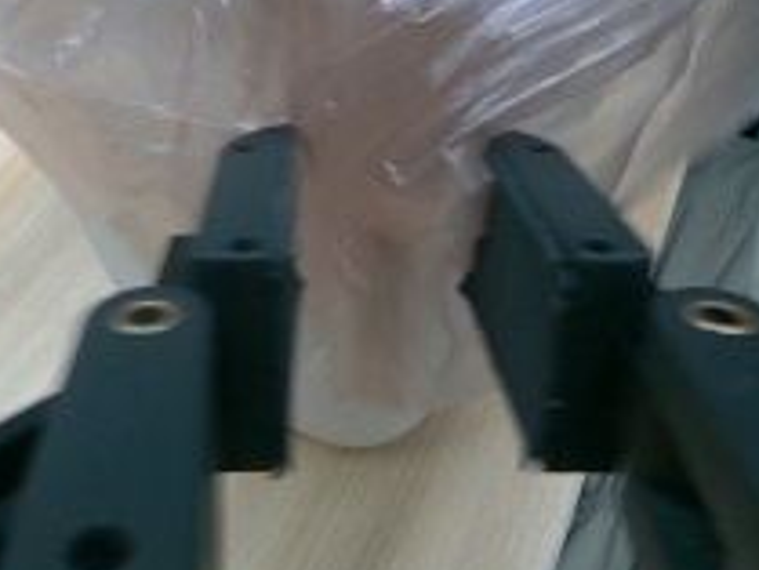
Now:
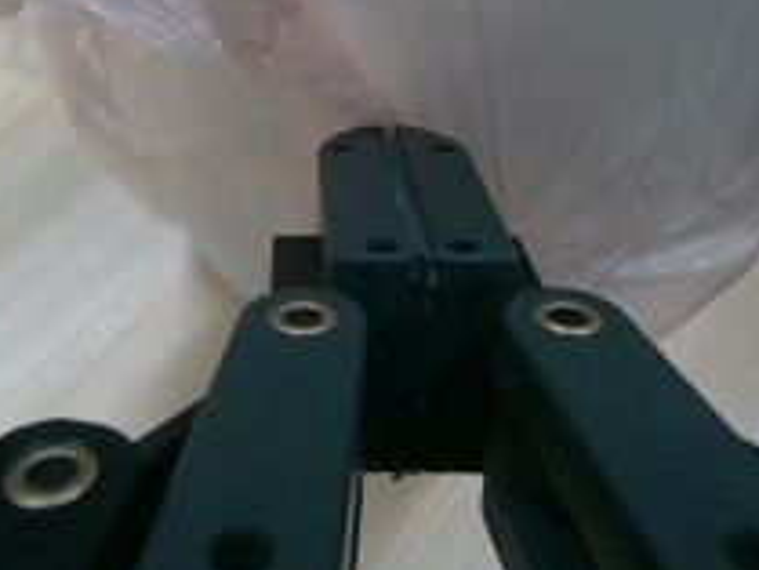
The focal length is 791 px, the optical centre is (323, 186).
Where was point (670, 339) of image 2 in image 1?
hidden
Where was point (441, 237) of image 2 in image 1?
moved
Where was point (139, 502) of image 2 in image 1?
on the gripper
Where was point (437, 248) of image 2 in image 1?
moved
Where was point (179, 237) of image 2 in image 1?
hidden
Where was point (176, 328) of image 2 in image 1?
hidden
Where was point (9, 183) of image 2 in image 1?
out of view
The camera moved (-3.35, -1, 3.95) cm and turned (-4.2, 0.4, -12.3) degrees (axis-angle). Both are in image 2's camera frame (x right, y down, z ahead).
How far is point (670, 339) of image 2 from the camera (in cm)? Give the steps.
Match in image 1: hidden, so can't triangulate
Depth by eye ≈ 20.2 cm
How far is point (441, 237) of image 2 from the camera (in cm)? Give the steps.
Match in image 1: it moved, so can't triangulate
Depth by eye ≈ 8.9 cm
